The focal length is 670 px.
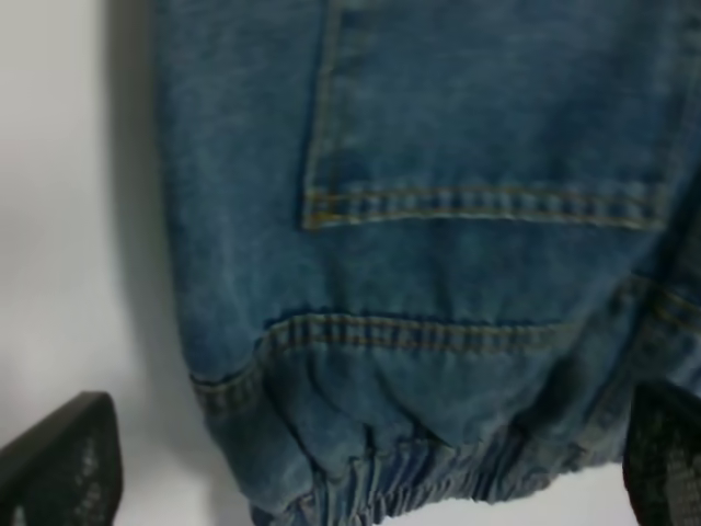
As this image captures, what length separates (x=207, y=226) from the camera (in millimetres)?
158

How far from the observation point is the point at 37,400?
0.182 metres

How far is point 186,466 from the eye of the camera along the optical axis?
0.219 meters

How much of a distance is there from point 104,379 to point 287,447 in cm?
5.6

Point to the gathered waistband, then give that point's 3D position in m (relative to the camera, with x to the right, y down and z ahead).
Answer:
(416, 472), at (0.024, 0.078, 0.250)

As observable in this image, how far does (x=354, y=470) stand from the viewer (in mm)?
224

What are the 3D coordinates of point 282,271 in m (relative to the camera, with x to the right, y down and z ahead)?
(-0.020, 0.002, 0.185)

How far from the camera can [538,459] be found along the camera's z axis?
272 millimetres

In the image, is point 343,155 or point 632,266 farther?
point 632,266

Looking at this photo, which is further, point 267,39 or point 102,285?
point 102,285

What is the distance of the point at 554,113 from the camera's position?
19.4cm

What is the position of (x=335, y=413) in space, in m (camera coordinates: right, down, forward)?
(-0.005, 0.047, 0.212)

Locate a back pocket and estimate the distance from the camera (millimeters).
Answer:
(482, 132), 189 millimeters

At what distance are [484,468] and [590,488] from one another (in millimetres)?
134

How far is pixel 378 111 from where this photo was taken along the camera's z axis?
0.566ft

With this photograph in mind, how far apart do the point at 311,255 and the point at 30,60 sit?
83 mm

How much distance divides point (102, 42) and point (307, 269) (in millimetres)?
78

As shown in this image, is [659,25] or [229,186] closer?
[229,186]

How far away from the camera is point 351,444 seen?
8.65 inches
